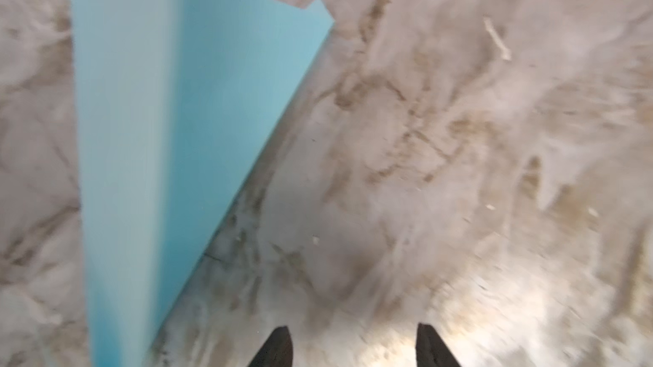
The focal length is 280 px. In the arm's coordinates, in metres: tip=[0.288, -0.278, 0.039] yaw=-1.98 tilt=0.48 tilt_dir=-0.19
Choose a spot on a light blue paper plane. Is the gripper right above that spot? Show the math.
Light blue paper plane: pixel (200, 114)
Spot straight below the gripper: (359, 305)
Gap right in the image ≈ -0.073 m
Gap up in the image ≈ 0.081 m
Image right, in the arm's axes = (cos(yaw), sin(yaw)) = (cos(-1.98), sin(-1.98)) = (-0.398, -0.917)
Image up, in the arm's axes = (-sin(yaw), cos(yaw)) = (0.917, -0.398)
Move = gap right × image right + gap up × image up = -0.073 × (-0.398, -0.917) + 0.081 × (0.917, -0.398) = (0.103, 0.035) m
Target = tip + move = (0.288, -0.278) + (0.103, 0.035) = (0.391, -0.243) m
Distance to move = √(0.103² + 0.035²) = 0.109 m
Lined up (within 0.02 m)? 0.109 ≥ 0.02, so no
